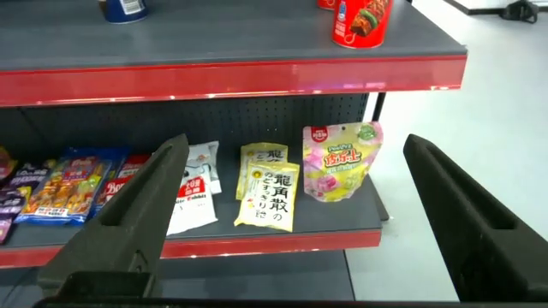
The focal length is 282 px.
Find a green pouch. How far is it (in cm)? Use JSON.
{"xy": [343, 163], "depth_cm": 62.3}
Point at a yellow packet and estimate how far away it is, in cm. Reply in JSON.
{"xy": [274, 193], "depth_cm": 67.7}
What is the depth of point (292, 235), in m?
0.636
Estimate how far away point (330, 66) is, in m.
0.322
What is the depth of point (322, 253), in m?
1.009
